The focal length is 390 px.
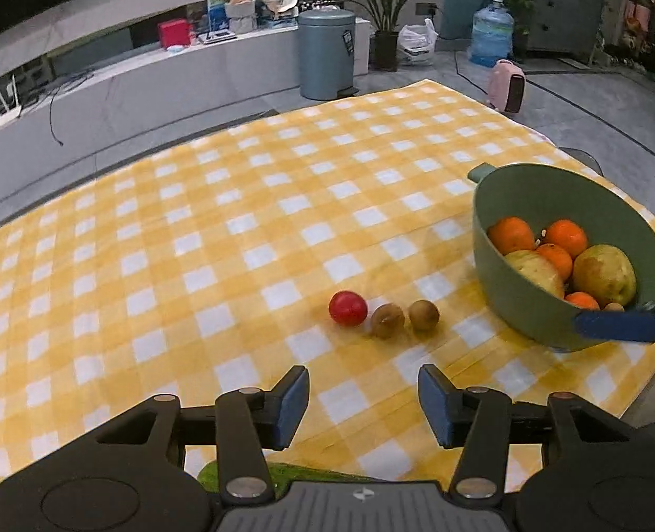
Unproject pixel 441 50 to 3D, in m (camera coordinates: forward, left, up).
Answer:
(2.288, -0.742, 1.478)

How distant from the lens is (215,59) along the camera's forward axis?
1497 millimetres

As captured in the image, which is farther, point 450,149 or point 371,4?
point 371,4

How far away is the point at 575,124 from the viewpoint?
158.2 cm

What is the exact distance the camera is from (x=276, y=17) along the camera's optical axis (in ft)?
5.309

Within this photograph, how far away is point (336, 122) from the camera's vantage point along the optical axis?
585mm

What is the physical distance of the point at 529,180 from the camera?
0.356 m

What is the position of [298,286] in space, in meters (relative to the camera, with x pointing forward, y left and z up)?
(0.353, 0.027, -0.018)

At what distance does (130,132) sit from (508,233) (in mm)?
1658

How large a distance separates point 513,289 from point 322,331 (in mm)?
155

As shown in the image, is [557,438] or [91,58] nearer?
[557,438]

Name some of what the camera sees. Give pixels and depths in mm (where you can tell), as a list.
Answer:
- grey bin [326, 54]: 1509 mm
- green bowl [501, 287]: 276 mm
- pink heater [506, 86]: 1473 mm
- red tomato [347, 308]: 310 mm
- water bottle [492, 31]

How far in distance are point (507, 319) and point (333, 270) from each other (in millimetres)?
163

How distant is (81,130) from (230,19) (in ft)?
2.763

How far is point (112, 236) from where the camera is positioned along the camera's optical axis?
0.416 metres

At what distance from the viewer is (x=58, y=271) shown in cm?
37.9

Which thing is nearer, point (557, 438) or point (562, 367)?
point (557, 438)

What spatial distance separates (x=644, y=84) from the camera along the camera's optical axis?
101.40 inches
